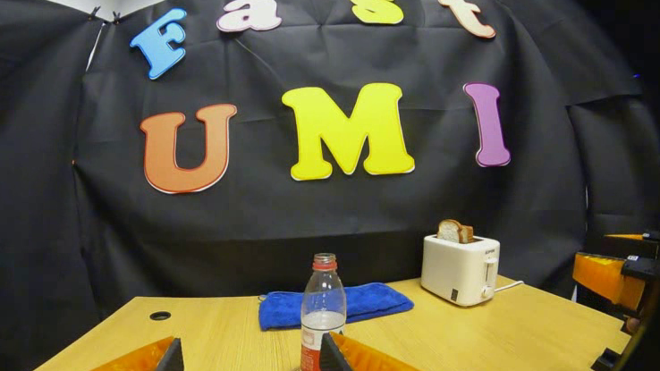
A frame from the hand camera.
The distance between the lens and the spot at pixel column 11, row 215 is 37 cm.
The front-to-back separation from the spot at pixel column 358, row 294 back to the spot at pixel column 267, row 203 is 11 cm.
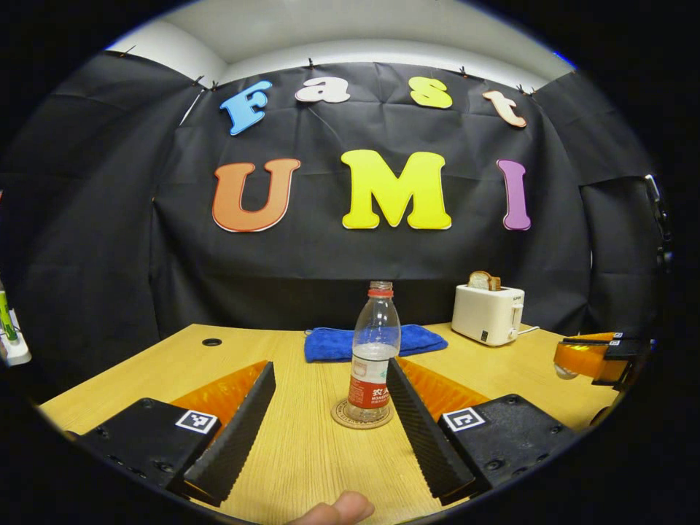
The distance between the lens and the spot at pixel column 475, row 410 is 7 cm.
The front-to-back separation from the spot at pixel column 249, row 383 back to the spot at pixel column 365, row 168 is 56 cm.
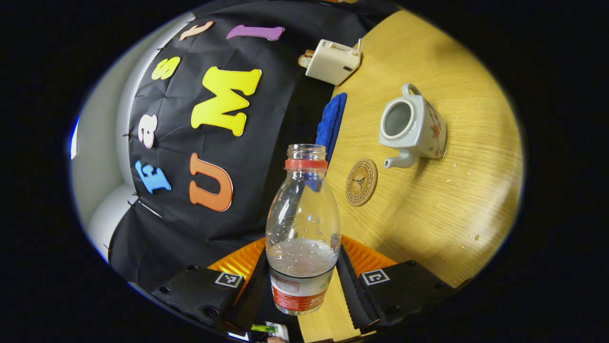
The distance between the lens and the spot at pixel column 198, row 138 is 56 cm.
